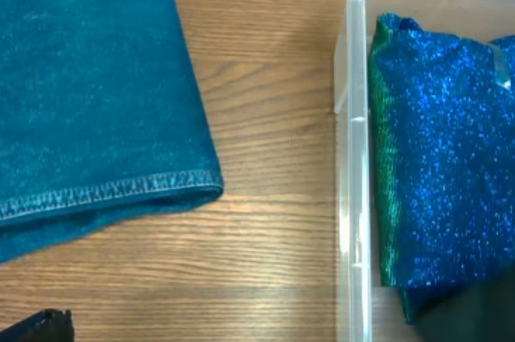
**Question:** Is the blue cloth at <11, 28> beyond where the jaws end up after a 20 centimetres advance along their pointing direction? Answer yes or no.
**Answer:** Yes.

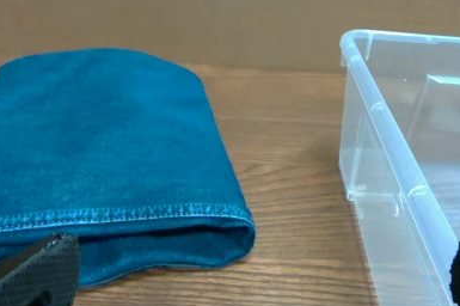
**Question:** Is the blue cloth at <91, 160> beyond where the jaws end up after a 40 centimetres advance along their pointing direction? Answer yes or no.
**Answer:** No.

